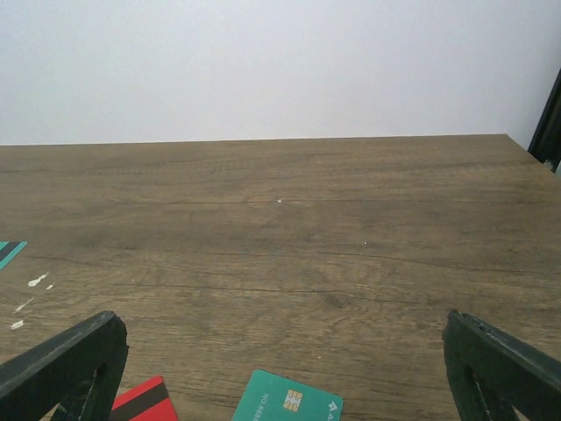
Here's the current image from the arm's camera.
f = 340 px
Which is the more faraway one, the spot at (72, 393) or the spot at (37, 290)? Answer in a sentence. Ranking the spot at (72, 393) and the spot at (37, 290) by depth, the farther comes out as the spot at (37, 290).
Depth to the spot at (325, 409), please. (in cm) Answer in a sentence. The camera is separated from the spot at (325, 409) by 18.6 cm.
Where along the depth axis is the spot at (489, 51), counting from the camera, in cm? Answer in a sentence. The range from the camera to the spot at (489, 51) is 42.0 cm.
